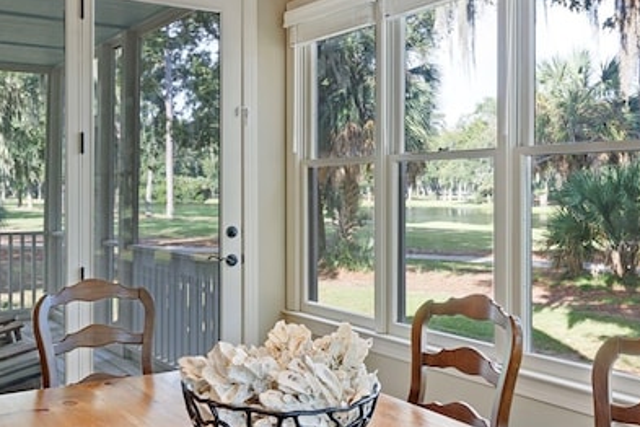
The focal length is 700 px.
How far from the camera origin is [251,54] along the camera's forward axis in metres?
3.83

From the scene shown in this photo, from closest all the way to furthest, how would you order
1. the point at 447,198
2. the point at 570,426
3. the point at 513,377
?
the point at 513,377
the point at 570,426
the point at 447,198

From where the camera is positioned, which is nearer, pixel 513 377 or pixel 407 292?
pixel 513 377

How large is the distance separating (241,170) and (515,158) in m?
1.59

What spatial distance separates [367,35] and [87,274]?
1.81m

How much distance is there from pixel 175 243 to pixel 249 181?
0.54 m

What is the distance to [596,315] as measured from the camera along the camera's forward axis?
8.23 ft

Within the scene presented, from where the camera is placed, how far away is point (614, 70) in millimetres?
2426

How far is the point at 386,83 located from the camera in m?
3.35

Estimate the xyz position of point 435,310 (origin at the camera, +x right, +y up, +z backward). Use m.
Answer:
(0.33, -0.28, -2.06)

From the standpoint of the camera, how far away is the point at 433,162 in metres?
3.14

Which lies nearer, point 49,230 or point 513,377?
point 513,377

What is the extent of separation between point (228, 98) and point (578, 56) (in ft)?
6.10

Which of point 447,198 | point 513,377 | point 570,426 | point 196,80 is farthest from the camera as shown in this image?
point 196,80

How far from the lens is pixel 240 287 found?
12.5 feet

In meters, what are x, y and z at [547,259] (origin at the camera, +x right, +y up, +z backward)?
(0.84, -0.17, -2.65)

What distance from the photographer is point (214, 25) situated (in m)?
3.72

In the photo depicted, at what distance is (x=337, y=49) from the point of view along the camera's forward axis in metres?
3.71

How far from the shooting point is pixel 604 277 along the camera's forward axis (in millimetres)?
2477

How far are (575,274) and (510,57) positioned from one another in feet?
2.80

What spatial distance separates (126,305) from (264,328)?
818mm

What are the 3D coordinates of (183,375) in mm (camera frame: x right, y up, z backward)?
(-259, -306, -1307)

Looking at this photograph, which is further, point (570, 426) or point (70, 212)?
point (70, 212)
